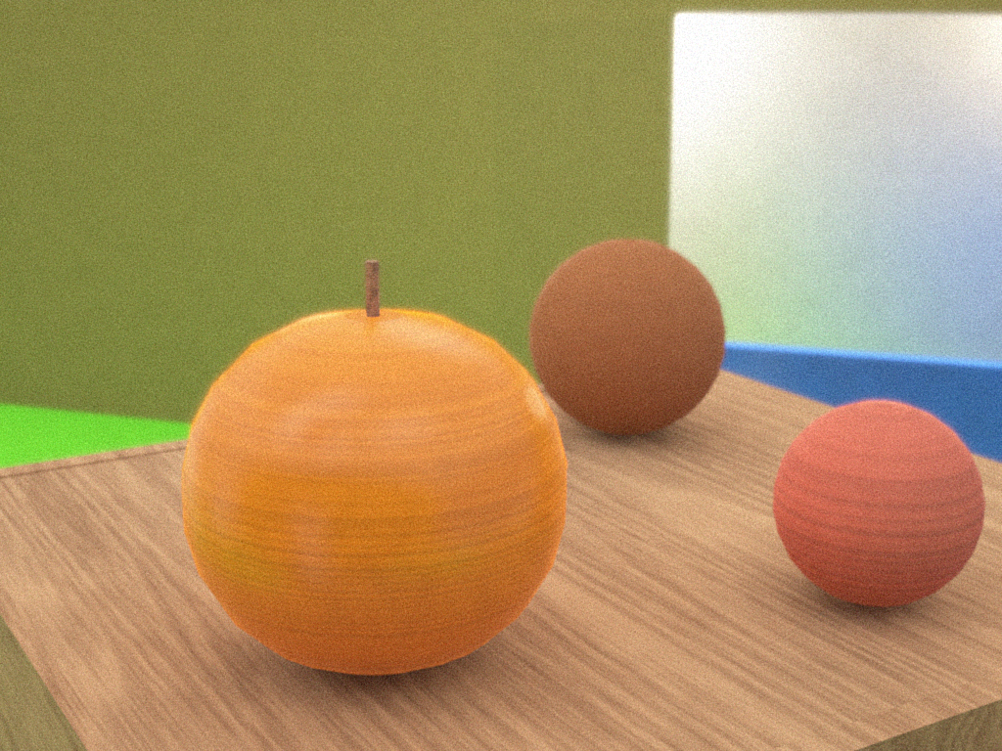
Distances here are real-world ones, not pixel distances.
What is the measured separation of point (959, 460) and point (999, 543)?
61 millimetres

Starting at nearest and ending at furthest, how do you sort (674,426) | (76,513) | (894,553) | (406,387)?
(406,387) < (894,553) < (76,513) < (674,426)

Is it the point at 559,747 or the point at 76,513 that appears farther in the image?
the point at 76,513

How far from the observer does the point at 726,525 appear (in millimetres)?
348

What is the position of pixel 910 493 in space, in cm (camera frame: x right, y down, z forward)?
(8.0, 2.3, 27.9)

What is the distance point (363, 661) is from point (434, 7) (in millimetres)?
4010

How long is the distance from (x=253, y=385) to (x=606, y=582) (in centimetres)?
10.1

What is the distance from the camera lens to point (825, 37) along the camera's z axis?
9.043 feet

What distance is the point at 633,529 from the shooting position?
34.5cm

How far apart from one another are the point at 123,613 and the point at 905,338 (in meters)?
2.699

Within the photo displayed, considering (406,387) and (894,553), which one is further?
(894,553)

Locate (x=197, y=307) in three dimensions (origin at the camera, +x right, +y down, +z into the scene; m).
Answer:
(-0.970, -0.217, 4.590)

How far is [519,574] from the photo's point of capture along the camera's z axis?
252mm

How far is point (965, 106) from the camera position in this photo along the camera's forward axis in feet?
8.885

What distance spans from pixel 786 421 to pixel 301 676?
0.209 metres

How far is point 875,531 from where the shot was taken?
0.280 metres

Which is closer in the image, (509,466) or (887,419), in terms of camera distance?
(509,466)

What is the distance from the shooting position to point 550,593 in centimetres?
30.8

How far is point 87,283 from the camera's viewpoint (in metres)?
4.699

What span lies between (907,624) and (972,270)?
262.9cm

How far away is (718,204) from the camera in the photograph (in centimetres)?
289.7

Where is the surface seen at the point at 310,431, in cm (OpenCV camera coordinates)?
(-3.2, 0.9, 24.0)

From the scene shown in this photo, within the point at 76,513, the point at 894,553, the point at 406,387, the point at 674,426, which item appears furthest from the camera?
the point at 674,426
